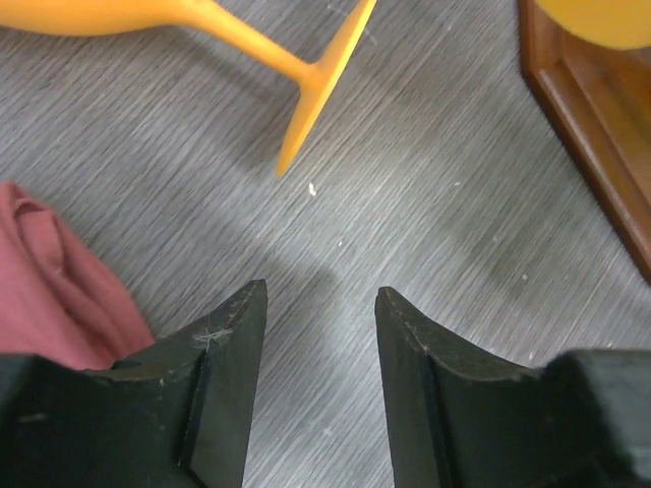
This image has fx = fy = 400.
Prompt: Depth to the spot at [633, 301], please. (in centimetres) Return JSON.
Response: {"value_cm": 23.2}

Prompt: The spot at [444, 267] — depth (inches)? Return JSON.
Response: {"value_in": 7.9}

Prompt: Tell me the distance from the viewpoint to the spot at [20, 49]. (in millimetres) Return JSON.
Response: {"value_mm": 155}

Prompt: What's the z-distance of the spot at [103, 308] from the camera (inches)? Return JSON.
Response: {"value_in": 5.8}

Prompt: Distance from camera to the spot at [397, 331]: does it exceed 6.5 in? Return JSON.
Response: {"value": false}

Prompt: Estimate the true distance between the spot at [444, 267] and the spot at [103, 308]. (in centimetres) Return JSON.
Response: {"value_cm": 15.3}

